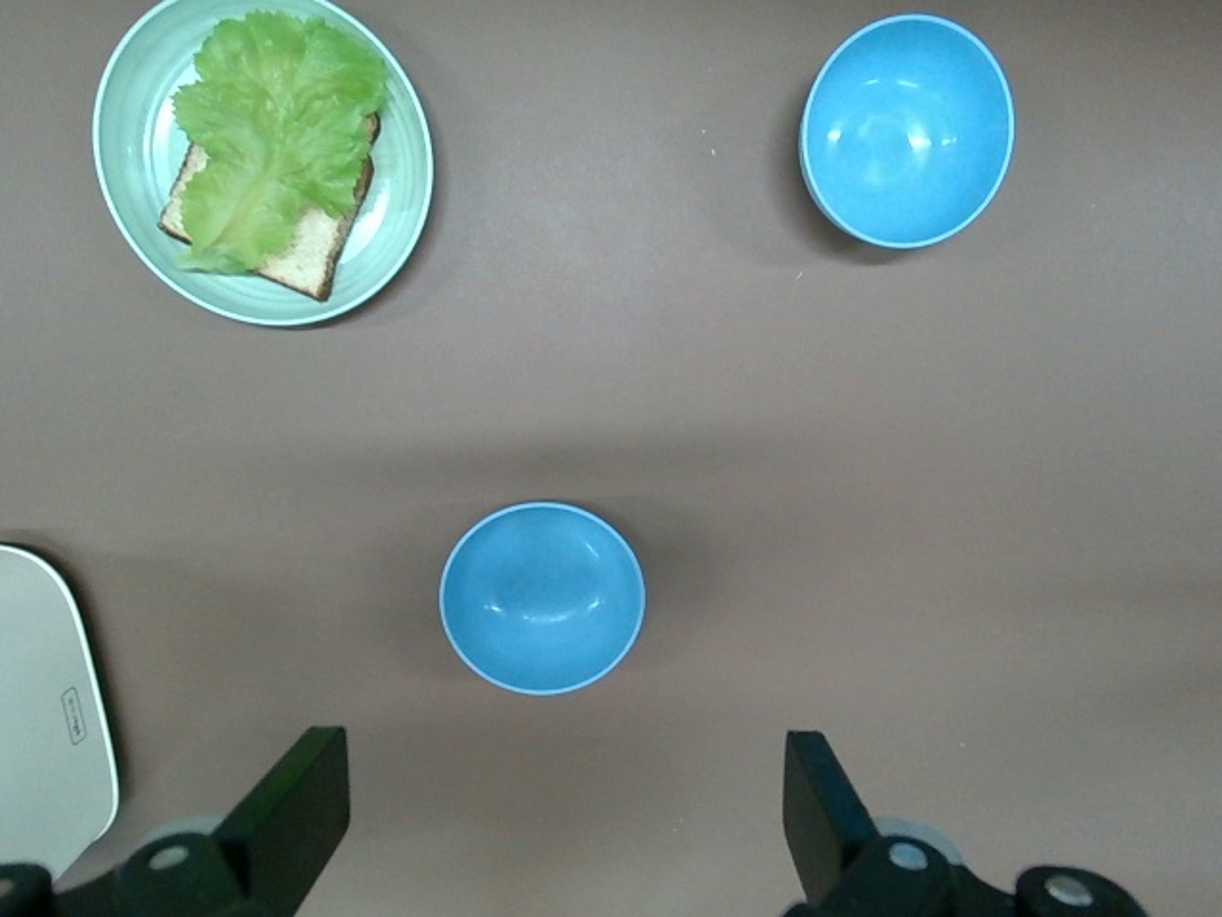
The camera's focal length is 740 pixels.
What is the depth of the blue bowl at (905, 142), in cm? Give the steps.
Actual size ≈ 13.3 cm
Edge pixels: (808, 98), (1007, 164)
Size in the image = √((1007 − 808)² + (164 − 98)²) = 210 px
Distance from the camera = focal length × actual size / size in the image = 740 × 13.3 / 210 = 46.9 cm
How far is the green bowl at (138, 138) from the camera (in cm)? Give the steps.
Actual size ≈ 20.1 cm
Edge pixels: (96, 163), (432, 163)
Size in the image = 432 − 96 = 336 px
Distance from the camera = focal length × actual size / size in the image = 740 × 20.1 / 336 = 44.3 cm
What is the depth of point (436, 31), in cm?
46.8
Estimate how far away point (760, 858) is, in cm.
60.3
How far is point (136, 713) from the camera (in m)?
0.540
